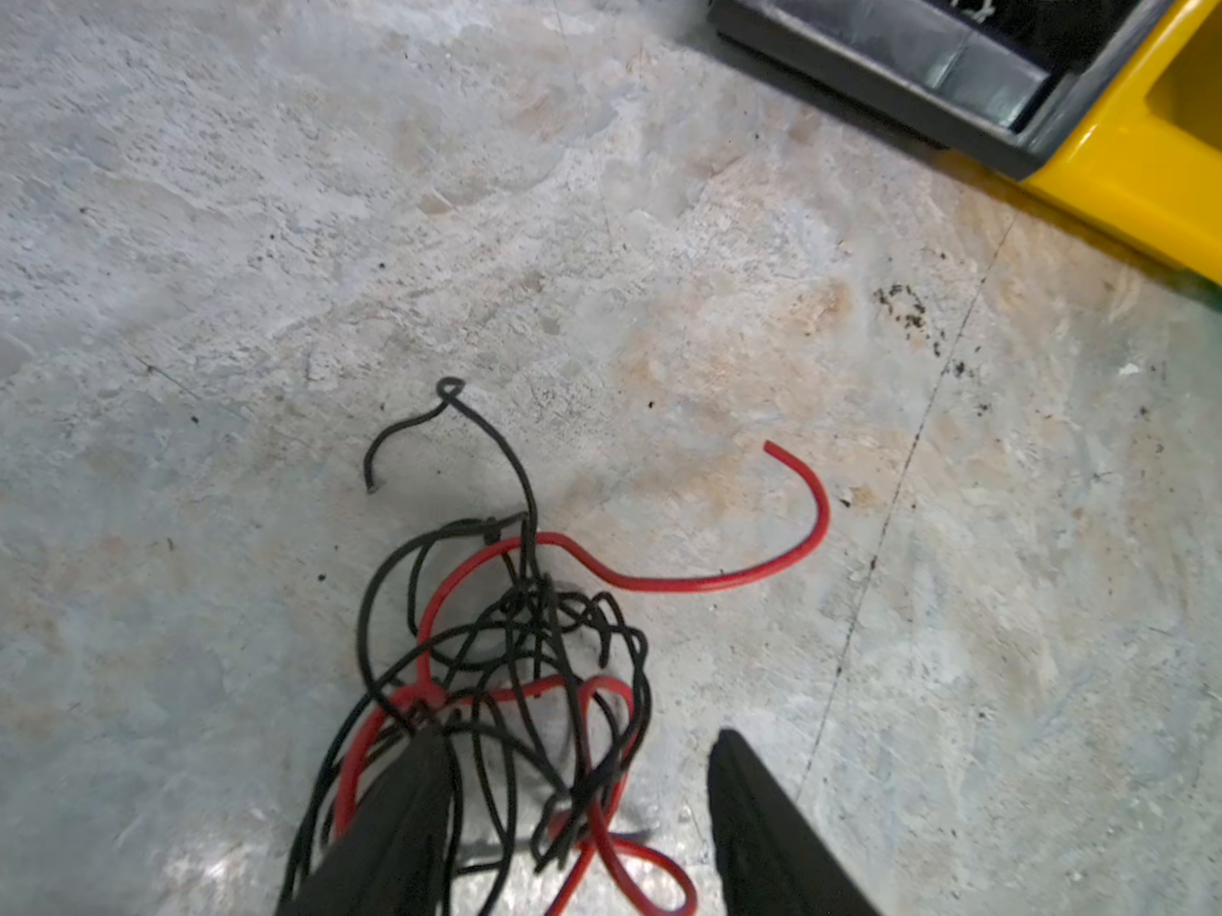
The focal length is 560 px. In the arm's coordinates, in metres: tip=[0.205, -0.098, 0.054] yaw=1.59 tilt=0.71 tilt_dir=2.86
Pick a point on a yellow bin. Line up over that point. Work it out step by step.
Yellow bin: pixel (1217, 161)
Spot straight below the gripper: (521, 694)
Offset right in the image ≈ 0.218 m
Offset up in the image ≈ 0.149 m
Image right, in the arm's axes = (cos(yaw), sin(yaw)) = (cos(1.59), sin(1.59)) = (-0.019, 1.000)
Image up, in the arm's axes = (-sin(yaw), cos(yaw)) = (-1.000, -0.019)
Move = offset right * image right + offset up * image up = 0.218 * (-0.019, 1.000) + 0.149 * (-1.000, -0.019) = (-0.153, 0.215) m
Target = tip + move = (0.205, -0.098) + (-0.153, 0.215) = (0.052, 0.117) m
Length of the move = sqrt((-0.153)^2 + 0.215^2) = 0.264 m
Lined up before moving (within 0.02 m)? 0.264 >= 0.02, so no
